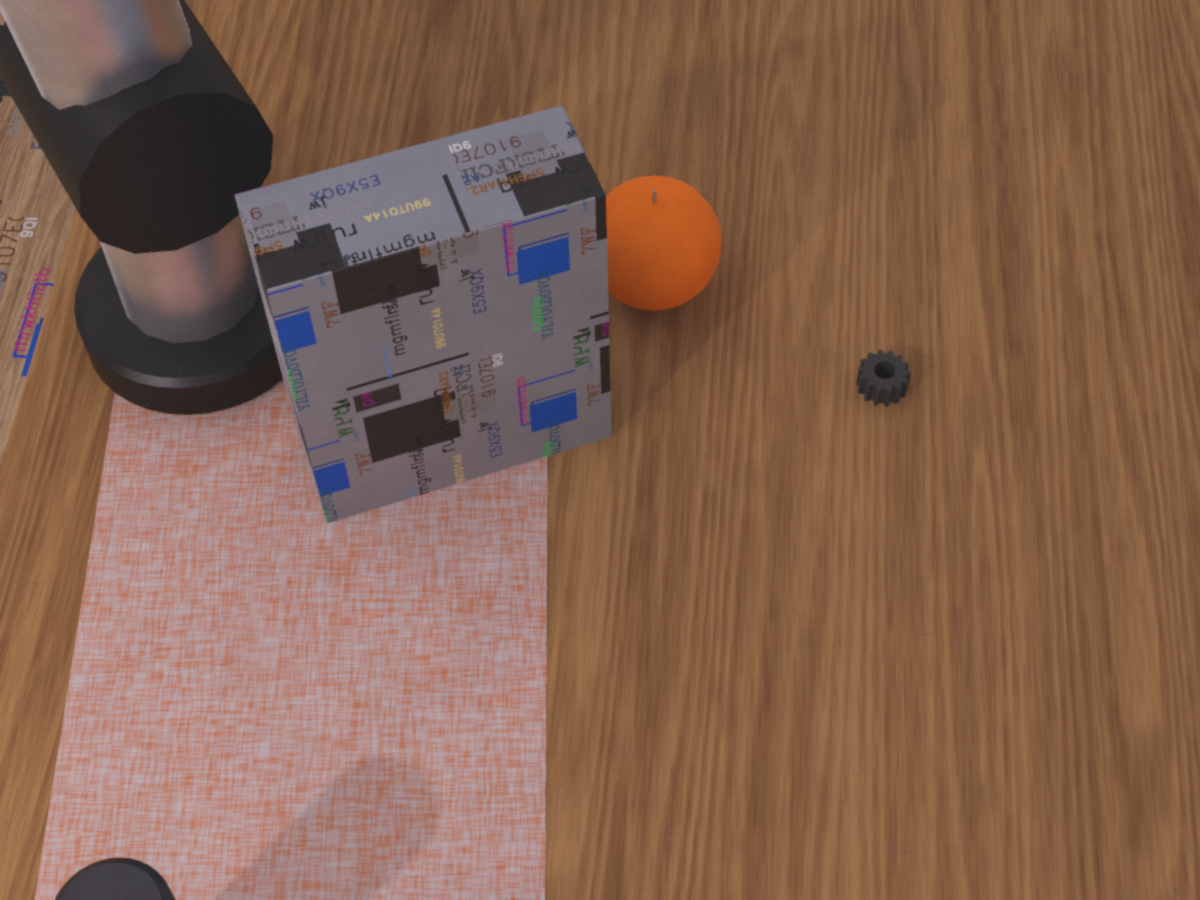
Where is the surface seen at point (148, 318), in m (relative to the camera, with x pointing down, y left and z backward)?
(-0.075, 0.257, -1.094)

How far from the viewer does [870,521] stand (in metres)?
1.07

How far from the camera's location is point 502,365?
101.5 centimetres

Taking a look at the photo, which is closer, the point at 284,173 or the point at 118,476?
the point at 118,476

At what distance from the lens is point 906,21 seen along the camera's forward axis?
1.29m

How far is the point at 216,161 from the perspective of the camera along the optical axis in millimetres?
981

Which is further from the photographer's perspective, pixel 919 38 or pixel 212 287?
pixel 919 38

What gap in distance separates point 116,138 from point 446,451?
0.25m

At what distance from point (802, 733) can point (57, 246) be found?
4.624 ft

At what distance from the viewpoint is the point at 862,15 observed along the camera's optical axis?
4.246ft

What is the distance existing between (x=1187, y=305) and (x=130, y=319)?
2.052 feet

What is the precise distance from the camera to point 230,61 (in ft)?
4.20

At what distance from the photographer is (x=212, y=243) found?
105.2 cm

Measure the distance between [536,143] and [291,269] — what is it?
5.46 inches

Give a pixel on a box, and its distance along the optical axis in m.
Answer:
[438, 308], 0.958 m

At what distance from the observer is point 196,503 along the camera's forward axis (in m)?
1.09

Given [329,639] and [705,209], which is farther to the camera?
[705,209]

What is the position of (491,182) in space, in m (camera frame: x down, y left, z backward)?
(-0.130, 0.053, -0.938)
